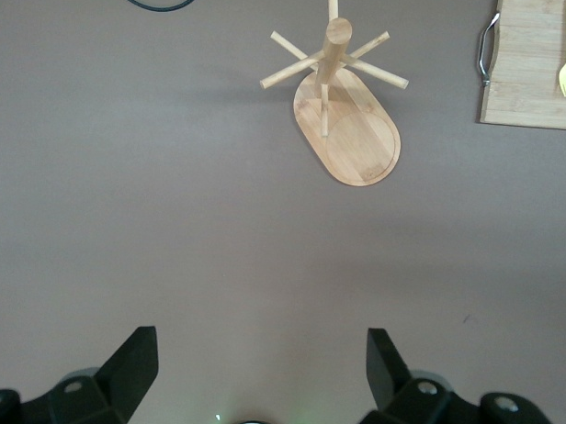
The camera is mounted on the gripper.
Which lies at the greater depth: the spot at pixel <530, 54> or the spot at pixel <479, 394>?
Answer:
spot at pixel <479, 394>
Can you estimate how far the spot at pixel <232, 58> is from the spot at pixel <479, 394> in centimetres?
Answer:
77.9
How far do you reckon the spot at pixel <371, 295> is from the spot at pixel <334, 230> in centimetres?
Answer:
14.1
